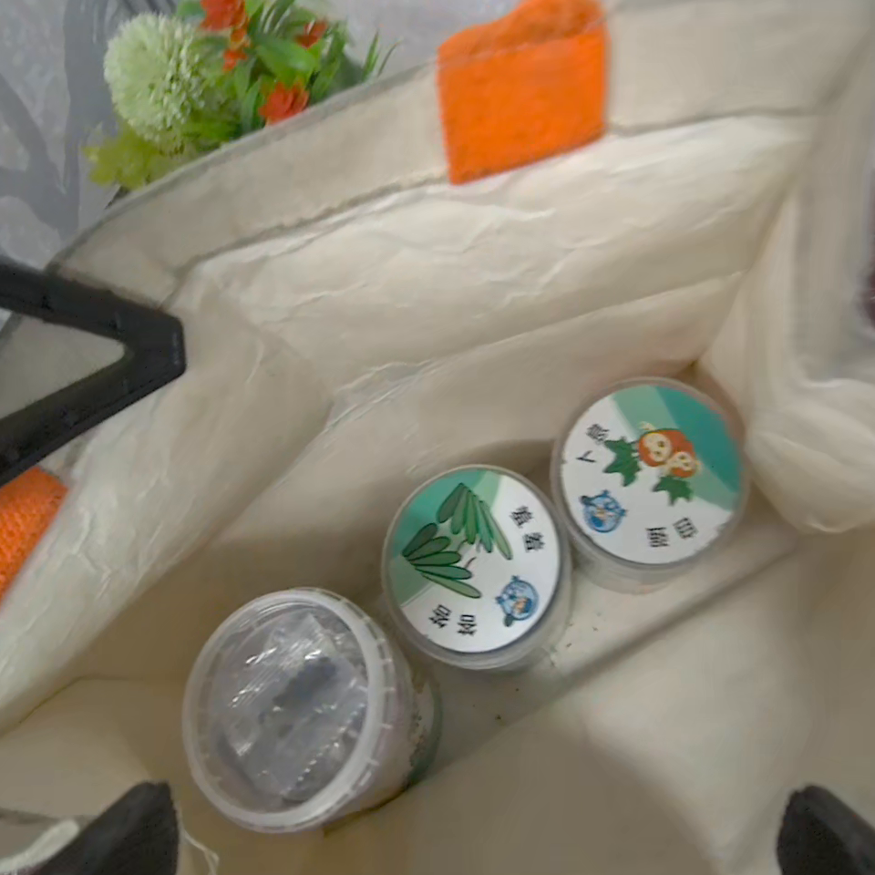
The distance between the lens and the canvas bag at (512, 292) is 21cm.
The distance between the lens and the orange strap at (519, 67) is 14cm.
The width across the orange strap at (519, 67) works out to 4cm.
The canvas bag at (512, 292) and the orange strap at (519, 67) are 7cm apart.
